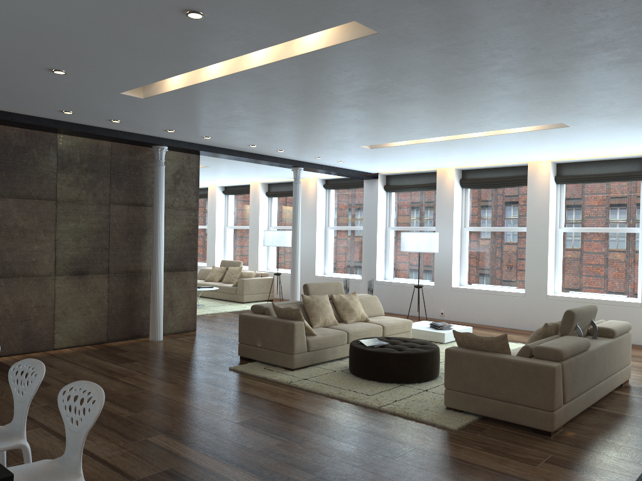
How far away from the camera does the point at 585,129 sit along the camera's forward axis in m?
6.89

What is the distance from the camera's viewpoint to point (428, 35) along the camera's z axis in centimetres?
381

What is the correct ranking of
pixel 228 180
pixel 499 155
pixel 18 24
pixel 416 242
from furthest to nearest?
pixel 228 180 → pixel 416 242 → pixel 499 155 → pixel 18 24

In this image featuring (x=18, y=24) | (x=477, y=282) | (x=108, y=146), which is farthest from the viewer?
(x=477, y=282)

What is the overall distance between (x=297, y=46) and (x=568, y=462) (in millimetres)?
3702

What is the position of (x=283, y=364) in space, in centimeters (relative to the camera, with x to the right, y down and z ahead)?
(-44, 146, 657)

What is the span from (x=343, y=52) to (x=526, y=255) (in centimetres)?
692

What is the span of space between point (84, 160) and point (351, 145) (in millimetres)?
3819

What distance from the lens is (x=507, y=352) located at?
500cm

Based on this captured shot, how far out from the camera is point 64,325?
24.7 ft

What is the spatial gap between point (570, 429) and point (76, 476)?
3.93 metres

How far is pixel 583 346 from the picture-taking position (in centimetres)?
505

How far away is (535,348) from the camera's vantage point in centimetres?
480

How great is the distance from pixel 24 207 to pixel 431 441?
5777 mm

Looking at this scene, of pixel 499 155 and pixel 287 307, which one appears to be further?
pixel 499 155

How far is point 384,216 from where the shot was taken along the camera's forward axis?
1231 centimetres

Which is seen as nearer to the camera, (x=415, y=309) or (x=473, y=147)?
(x=473, y=147)

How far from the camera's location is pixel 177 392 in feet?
18.4

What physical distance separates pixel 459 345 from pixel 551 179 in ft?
18.5

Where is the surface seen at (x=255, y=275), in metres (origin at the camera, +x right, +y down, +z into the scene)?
(-1.59, 0.84, 13.48)

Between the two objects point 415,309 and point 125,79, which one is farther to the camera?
point 415,309

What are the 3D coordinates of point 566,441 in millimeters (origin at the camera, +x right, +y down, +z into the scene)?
(1968, 1611, 4458)

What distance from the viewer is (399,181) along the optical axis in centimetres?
1209
